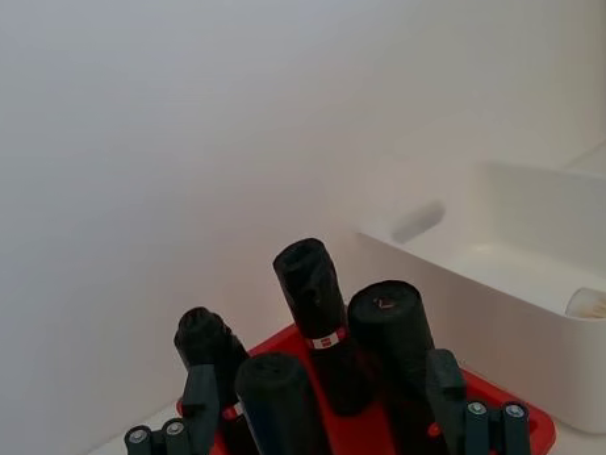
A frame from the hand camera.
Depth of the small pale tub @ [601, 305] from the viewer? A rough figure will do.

The camera is 44 centimeters from the small pale tub @ [601, 305].

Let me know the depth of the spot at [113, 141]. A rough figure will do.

Around 46 centimeters.

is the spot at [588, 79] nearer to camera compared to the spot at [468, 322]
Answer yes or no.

No

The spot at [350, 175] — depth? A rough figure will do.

I'd estimate 60 centimeters.

